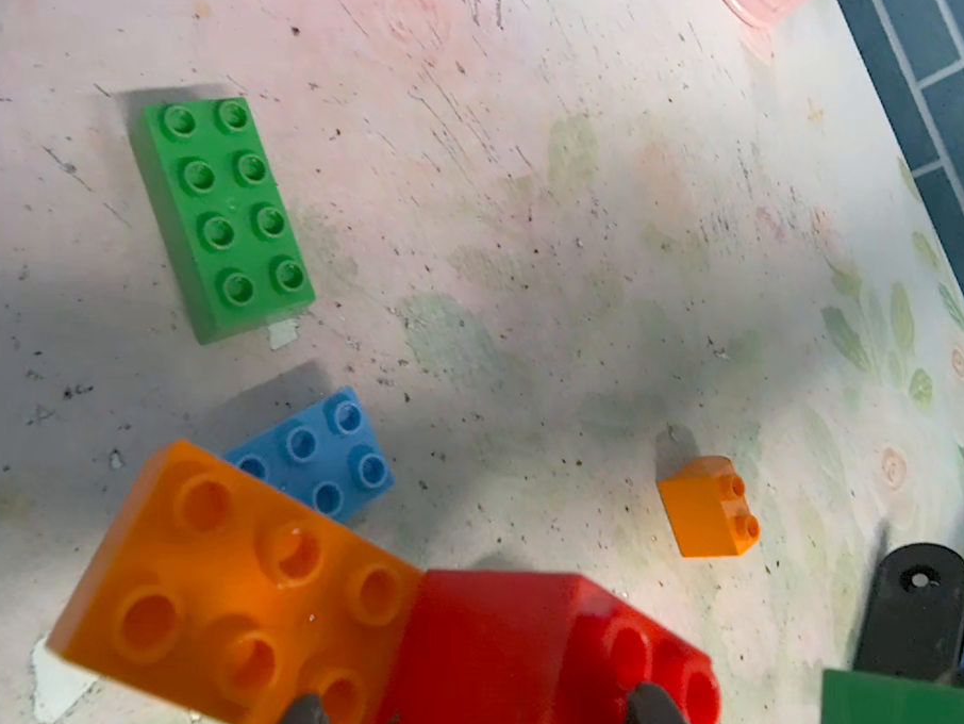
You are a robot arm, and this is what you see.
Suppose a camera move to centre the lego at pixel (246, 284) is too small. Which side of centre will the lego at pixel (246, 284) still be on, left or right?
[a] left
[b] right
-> a
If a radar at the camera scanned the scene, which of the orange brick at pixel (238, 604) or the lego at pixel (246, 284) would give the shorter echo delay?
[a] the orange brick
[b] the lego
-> a
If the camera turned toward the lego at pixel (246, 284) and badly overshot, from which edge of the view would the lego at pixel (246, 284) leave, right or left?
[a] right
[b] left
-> a
